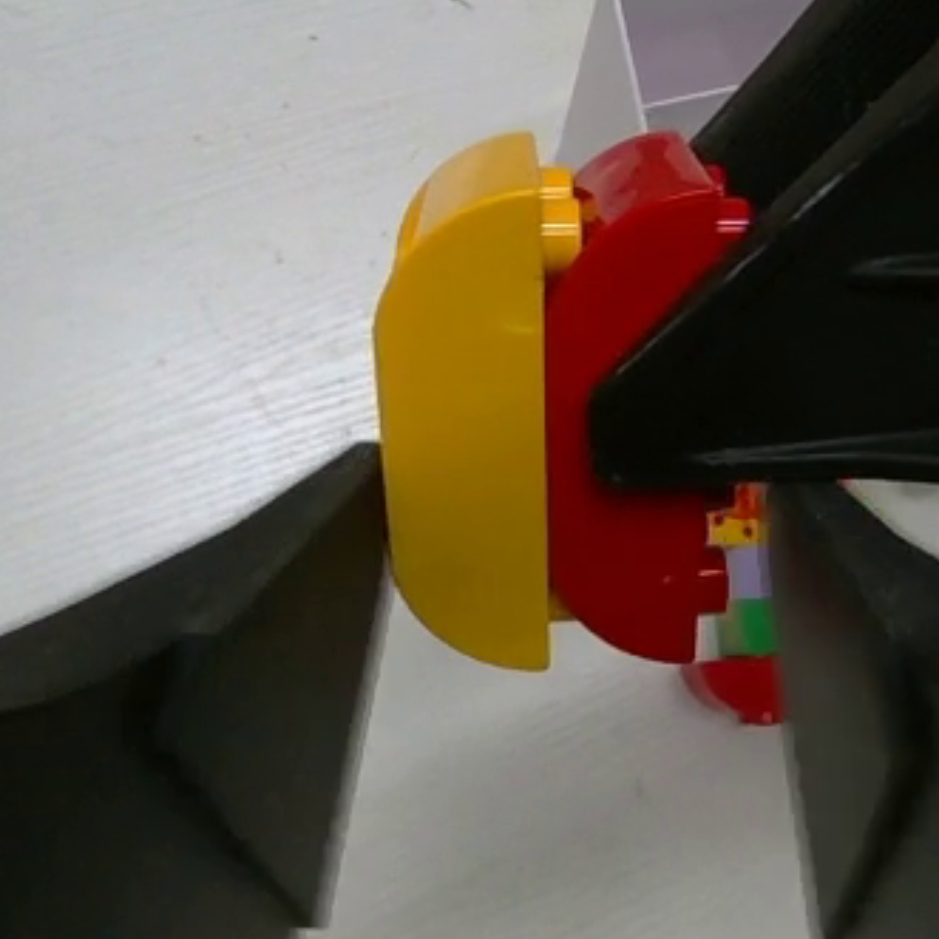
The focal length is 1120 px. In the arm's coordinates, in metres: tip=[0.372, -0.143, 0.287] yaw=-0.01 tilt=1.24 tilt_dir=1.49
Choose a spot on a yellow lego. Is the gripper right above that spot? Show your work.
Yellow lego: pixel (463, 398)
Spot straight below the gripper: (574, 473)
Gap right in the image ≈ -0.017 m
Gap up in the image ≈ 0.003 m
Image right, in the arm's axes = (cos(yaw), sin(yaw)) = (cos(-0.01), sin(-0.01)) = (1.000, -0.010)
Image up, in the arm's axes = (-sin(yaw), cos(yaw)) = (0.010, 1.000)
Move = gap right × image right + gap up × image up = -0.017 × (1.000, -0.010) + 0.003 × (0.010, 1.000) = (-0.017, 0.003) m
Target = tip + move = (0.372, -0.143) + (-0.017, 0.003) = (0.355, -0.140) m
Distance to move = √((-0.017)² + 0.003²) = 0.017 m
Lined up (within 0.02 m)? 0.017 < 0.02, so yes
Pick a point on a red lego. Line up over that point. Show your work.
Red lego: pixel (588, 324)
Spot straight below the gripper: (574, 473)
Gap right in the image ≈ -0.004 m
Gap up in the image ≈ 0.010 m
Image right, in the arm's axes = (cos(yaw), sin(yaw)) = (cos(-0.01), sin(-0.01)) = (1.000, -0.010)
Image up, in the arm's axes = (-sin(yaw), cos(yaw)) = (0.010, 1.000)
Move = gap right × image right + gap up × image up = -0.004 × (1.000, -0.010) + 0.010 × (0.010, 1.000) = (-0.004, 0.010) m
Target = tip + move = (0.372, -0.143) + (-0.004, 0.010) = (0.368, -0.133) m
Distance to move = √((-0.004)² + 0.010²) = 0.011 m
Lined up before the move (within 0.02 m)? 0.011 < 0.02, so yes
